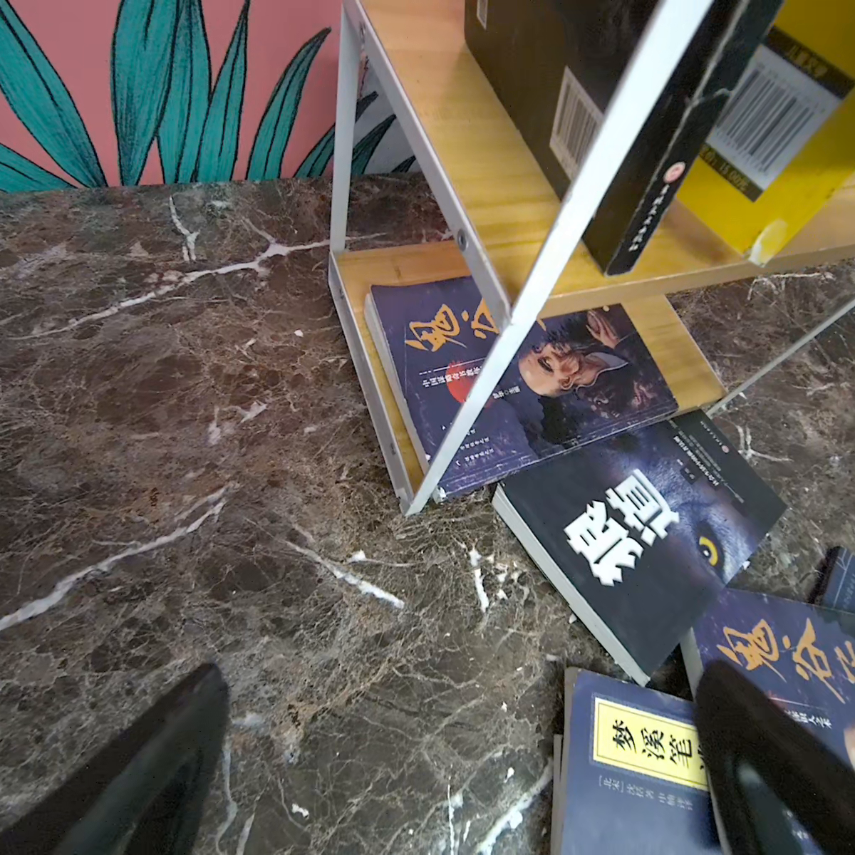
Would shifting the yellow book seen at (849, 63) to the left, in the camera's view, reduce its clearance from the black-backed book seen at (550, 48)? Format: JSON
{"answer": "yes"}
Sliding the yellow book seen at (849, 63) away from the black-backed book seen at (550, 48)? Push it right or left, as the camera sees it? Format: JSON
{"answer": "right"}
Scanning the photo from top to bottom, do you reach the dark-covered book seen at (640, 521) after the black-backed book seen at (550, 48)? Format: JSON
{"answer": "yes"}
